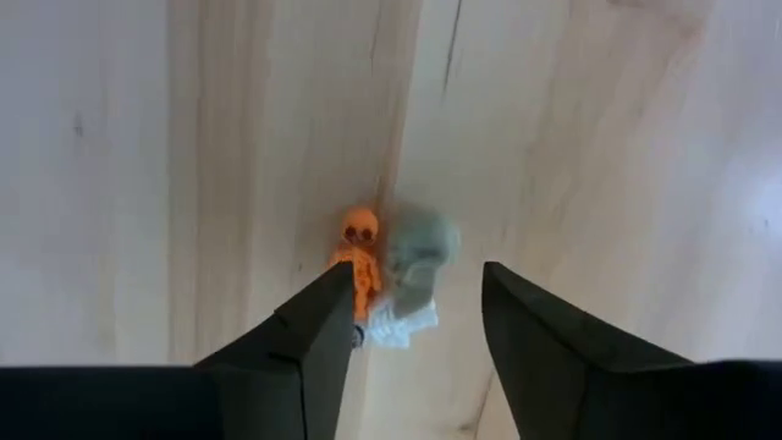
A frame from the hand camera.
Q: Up or down from the gripper's aim in the wrist cam: how far to the grey-tan skull near (416,251)?
A: 0.004 meters up in the wrist view.
Q: If the hand keeps moving straight where it points, how far until the fingertips are level with the grey-tan skull near (416,251)?
A: 0.014 meters in the pointing direction.
